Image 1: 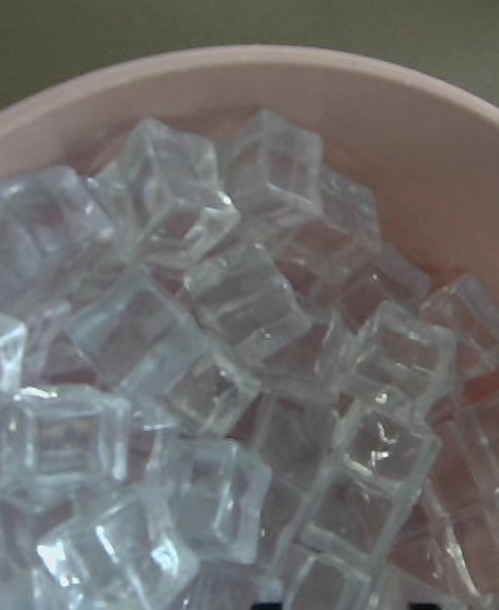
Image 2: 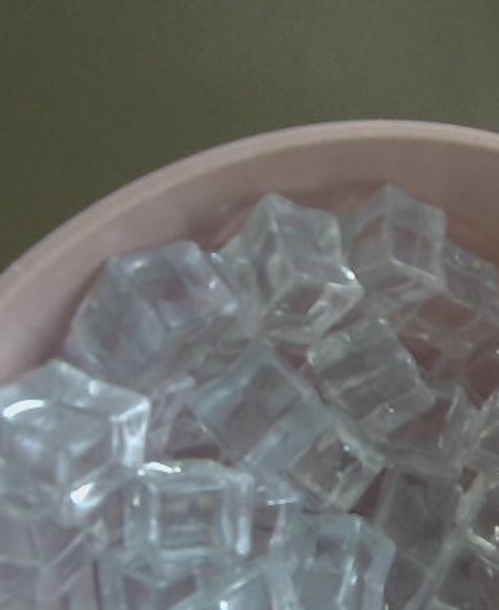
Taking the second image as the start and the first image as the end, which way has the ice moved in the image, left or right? left
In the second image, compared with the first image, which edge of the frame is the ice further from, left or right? left
